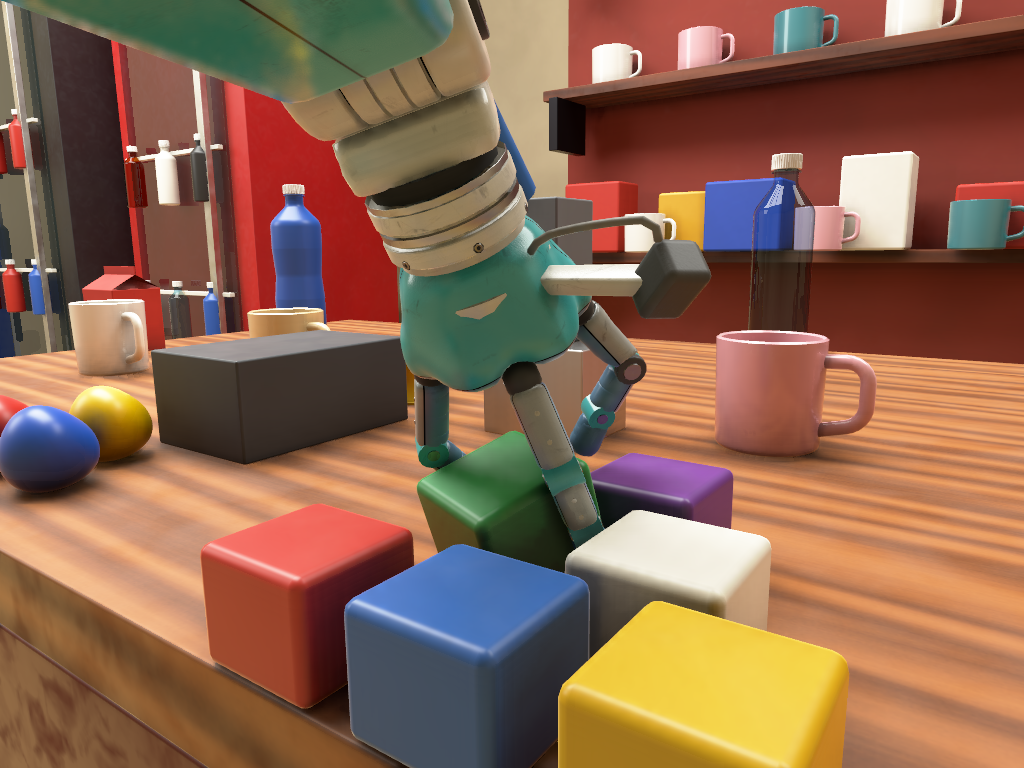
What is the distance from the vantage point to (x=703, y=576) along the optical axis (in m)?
0.24

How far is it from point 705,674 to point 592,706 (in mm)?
32

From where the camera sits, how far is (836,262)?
177.1 cm

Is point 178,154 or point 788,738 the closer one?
point 788,738

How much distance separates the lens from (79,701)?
36.1 cm

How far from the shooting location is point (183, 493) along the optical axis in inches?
18.96

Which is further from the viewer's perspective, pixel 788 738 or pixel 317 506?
pixel 317 506

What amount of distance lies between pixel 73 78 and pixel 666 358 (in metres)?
2.19

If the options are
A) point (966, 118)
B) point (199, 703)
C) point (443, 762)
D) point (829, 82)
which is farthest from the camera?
point (829, 82)

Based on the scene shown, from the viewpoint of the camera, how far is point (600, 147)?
7.481 feet

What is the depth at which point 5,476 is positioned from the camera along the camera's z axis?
47.2 cm

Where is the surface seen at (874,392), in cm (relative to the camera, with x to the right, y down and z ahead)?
(26.7, 0.6, 52.8)

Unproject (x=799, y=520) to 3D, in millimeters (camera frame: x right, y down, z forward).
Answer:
(169, 80, 422)

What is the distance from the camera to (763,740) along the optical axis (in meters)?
0.16

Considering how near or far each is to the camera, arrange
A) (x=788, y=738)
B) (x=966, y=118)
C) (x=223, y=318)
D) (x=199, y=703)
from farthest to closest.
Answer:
(x=223, y=318) > (x=966, y=118) > (x=199, y=703) > (x=788, y=738)

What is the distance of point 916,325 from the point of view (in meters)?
1.85

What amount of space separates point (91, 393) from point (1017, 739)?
23.00 inches

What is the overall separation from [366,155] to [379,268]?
216.0 centimetres

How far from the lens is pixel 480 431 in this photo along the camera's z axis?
0.64m

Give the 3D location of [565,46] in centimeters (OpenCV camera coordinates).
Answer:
(24.0, -151.7, 322.1)

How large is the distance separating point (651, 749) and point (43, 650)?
1.165 feet

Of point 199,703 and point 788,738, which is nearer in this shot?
point 788,738

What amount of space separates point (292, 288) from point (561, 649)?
118.3 cm
